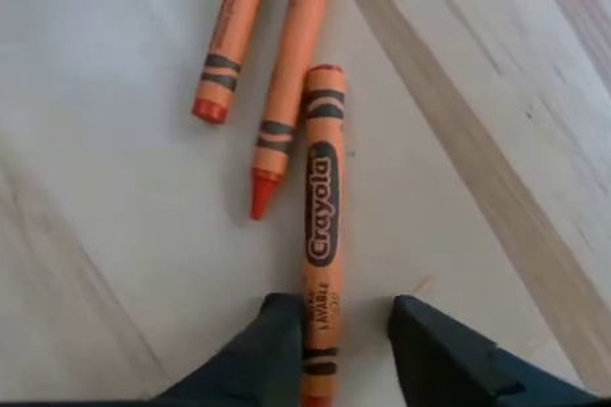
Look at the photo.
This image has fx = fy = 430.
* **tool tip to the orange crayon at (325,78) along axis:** 0.7 cm
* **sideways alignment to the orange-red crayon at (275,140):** Left 1.9 cm
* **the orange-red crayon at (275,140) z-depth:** 9.7 cm
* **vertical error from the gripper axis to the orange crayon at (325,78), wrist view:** Up 5.5 cm
